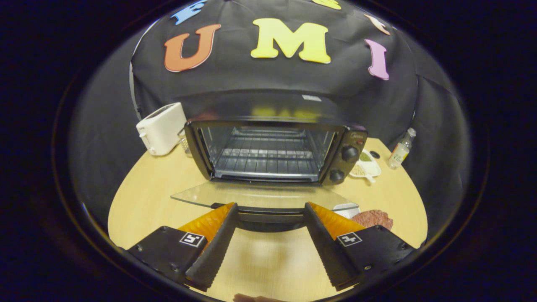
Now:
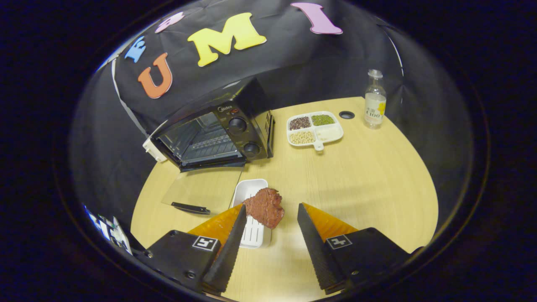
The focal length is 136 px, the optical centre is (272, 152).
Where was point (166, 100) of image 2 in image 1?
[185, 78]
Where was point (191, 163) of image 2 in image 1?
[231, 178]
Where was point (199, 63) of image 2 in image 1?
[253, 53]
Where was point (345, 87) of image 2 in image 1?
[367, 126]
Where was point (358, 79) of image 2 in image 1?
[377, 123]
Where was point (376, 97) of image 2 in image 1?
[405, 148]
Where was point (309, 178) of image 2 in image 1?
[367, 204]
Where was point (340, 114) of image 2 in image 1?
[370, 153]
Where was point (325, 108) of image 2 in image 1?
hidden
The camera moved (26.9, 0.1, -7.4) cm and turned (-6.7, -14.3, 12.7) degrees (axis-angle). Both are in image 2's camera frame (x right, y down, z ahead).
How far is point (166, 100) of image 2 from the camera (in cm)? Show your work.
Match in image 1: (185, 78)
Lens distortion: too large to triangulate
Depth ≈ 56.5 cm
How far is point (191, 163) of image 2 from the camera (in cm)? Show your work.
Match in image 1: (231, 178)
Lens distortion: too large to triangulate
Depth ≈ 39.8 cm
